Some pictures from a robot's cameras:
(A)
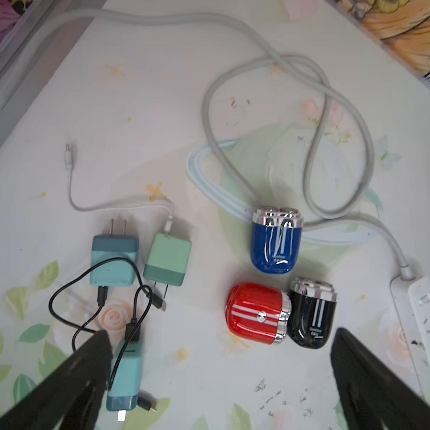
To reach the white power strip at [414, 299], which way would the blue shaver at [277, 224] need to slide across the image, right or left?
right
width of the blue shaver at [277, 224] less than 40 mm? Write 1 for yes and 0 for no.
0
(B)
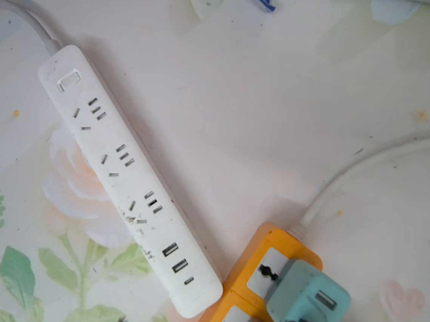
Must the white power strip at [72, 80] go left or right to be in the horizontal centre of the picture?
right
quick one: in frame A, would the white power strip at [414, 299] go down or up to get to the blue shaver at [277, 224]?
up
